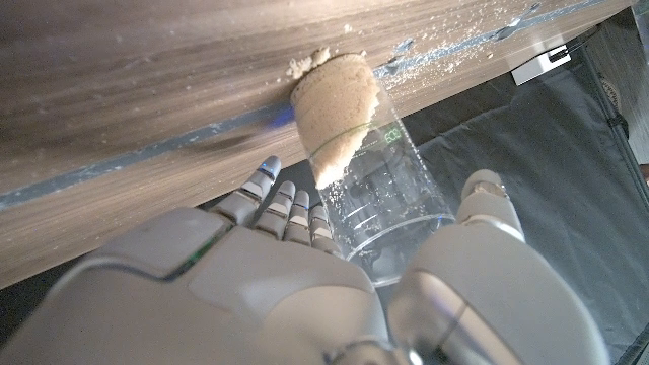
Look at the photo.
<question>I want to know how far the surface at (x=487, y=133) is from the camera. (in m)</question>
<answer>Approximately 0.621 meters.</answer>
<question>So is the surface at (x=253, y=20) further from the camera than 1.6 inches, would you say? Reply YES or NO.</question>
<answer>YES.</answer>
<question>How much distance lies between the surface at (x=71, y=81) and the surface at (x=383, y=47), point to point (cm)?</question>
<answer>That's roughly 15.9 centimeters.</answer>
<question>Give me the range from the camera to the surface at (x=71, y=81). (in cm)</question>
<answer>Roughly 7.6 centimeters.</answer>
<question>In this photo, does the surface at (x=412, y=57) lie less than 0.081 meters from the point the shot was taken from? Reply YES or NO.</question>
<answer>NO.</answer>
